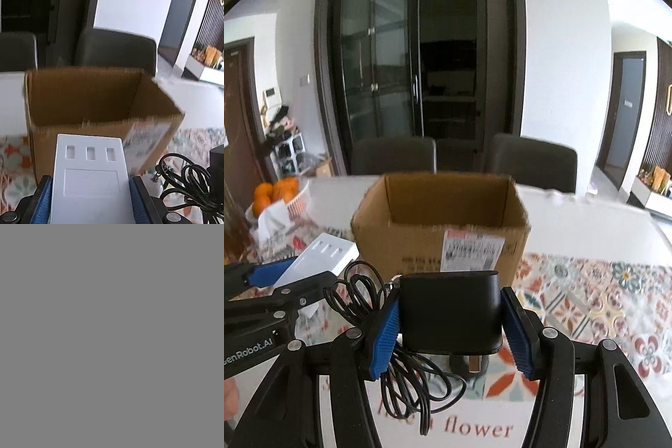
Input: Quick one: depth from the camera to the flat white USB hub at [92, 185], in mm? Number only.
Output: 107
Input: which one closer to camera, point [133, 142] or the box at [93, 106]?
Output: point [133, 142]
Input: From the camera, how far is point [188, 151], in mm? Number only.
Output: 462
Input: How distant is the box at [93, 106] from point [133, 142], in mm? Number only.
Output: 148
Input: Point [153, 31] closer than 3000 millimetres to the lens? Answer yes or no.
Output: Yes
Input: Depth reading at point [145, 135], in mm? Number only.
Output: 283
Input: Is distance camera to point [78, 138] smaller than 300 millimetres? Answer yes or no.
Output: Yes
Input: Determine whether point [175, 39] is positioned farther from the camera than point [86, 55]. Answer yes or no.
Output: Yes
